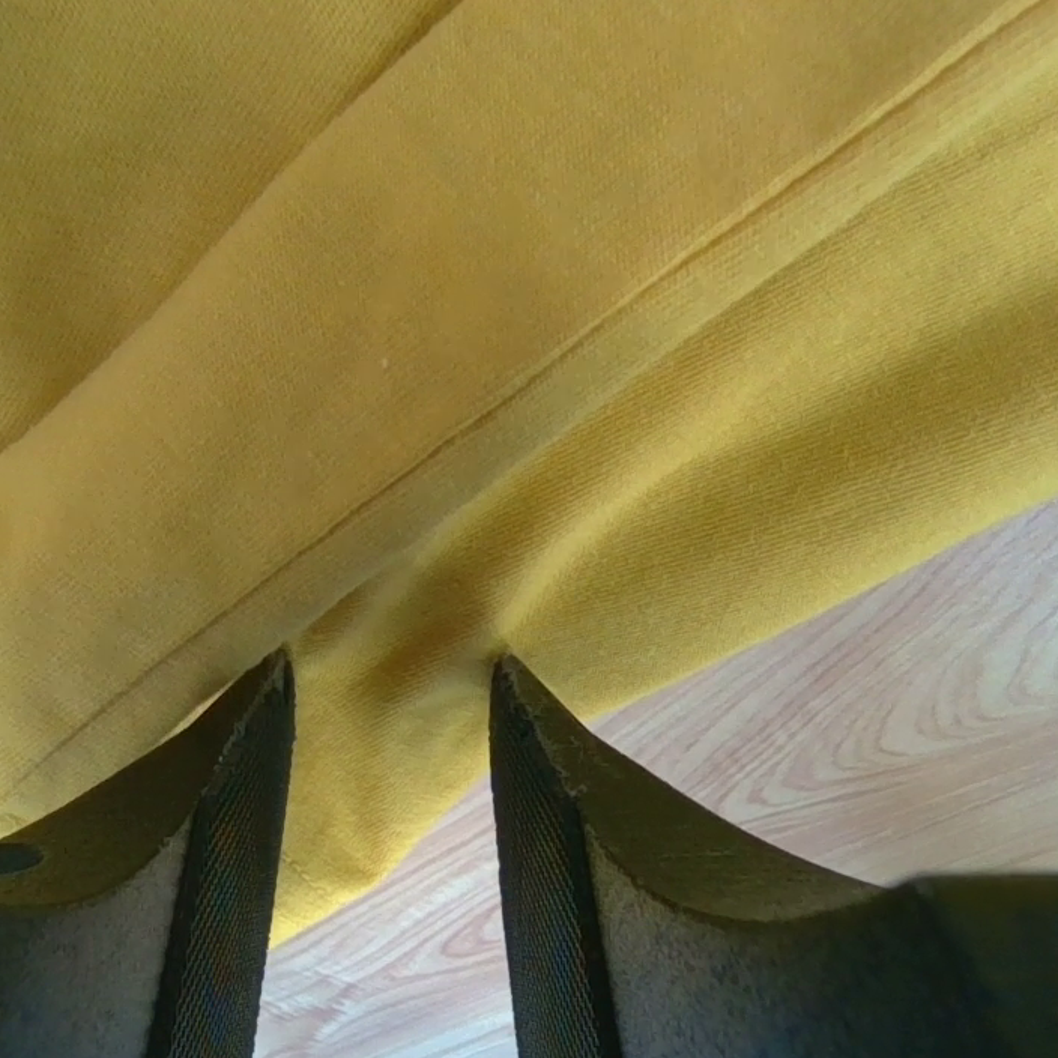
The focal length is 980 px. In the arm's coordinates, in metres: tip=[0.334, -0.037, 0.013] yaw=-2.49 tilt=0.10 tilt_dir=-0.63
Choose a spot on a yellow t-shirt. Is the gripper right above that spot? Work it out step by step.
Yellow t-shirt: pixel (323, 340)
Spot straight below the gripper: (390, 674)
Offset right in the picture: about -0.007 m
Offset up in the picture: about 0.060 m
Picture right, in the arm's axes = (cos(yaw), sin(yaw)) = (cos(-2.49), sin(-2.49)) = (-0.795, -0.606)
Picture up, in the arm's axes = (-sin(yaw), cos(yaw)) = (0.606, -0.795)
Move = offset right * picture right + offset up * picture up = -0.007 * (-0.795, -0.606) + 0.060 * (0.606, -0.795) = (0.042, -0.043) m
New position = tip + move = (0.334, -0.037) + (0.042, -0.043) = (0.376, -0.080) m
Length of the move = sqrt(0.042^2 + (-0.043)^2) = 0.060 m
Lined up (within 0.02 m)? 0.060 >= 0.02, so no
